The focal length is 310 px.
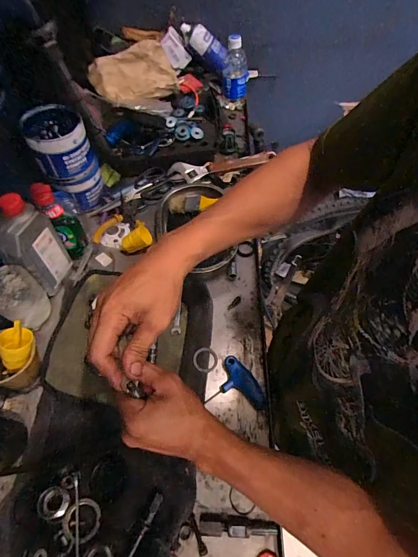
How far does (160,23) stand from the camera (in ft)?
2.668

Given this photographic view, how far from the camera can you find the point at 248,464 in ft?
1.012

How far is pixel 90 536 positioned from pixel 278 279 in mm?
1093

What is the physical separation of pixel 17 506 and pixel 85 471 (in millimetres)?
84

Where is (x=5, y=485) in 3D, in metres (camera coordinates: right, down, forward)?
(-0.274, 0.279, 0.415)

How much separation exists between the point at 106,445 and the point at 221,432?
20.3 cm

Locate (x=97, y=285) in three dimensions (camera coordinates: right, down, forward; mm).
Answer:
(-199, 13, 548)

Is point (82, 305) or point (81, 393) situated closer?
point (81, 393)

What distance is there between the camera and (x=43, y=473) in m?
0.407

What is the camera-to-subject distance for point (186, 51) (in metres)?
0.835

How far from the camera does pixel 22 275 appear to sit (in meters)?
0.485

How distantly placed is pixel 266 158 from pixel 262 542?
68.2 centimetres

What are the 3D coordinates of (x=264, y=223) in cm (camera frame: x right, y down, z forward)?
(6.7, -6.6, 37.1)

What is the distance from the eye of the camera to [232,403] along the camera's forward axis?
0.464 meters

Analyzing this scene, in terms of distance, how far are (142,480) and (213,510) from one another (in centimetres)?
10.0

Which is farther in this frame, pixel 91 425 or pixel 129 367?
pixel 91 425

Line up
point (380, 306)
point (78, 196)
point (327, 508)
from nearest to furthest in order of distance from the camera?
point (380, 306) < point (327, 508) < point (78, 196)

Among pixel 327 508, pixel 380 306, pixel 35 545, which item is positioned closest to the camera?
pixel 380 306

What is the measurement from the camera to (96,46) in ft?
2.612

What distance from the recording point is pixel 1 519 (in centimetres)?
37.7

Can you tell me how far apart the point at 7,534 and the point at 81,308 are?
0.300 m

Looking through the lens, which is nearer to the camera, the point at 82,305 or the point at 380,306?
the point at 380,306

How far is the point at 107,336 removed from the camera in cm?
29.4
